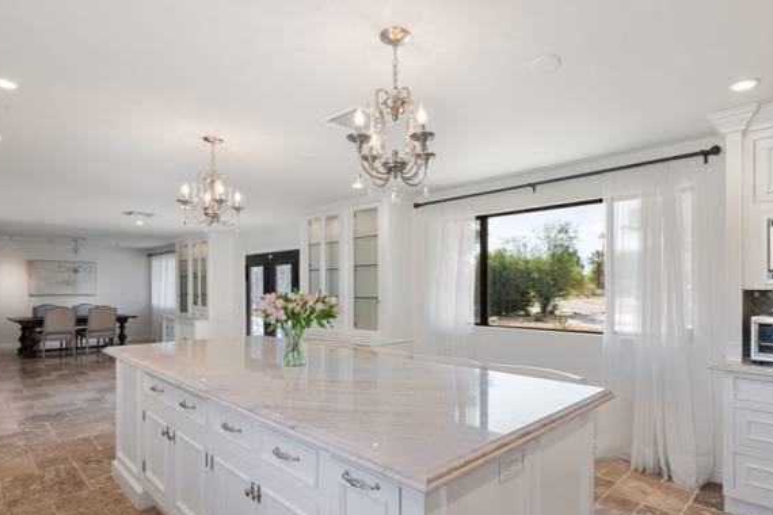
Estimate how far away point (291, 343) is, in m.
2.53
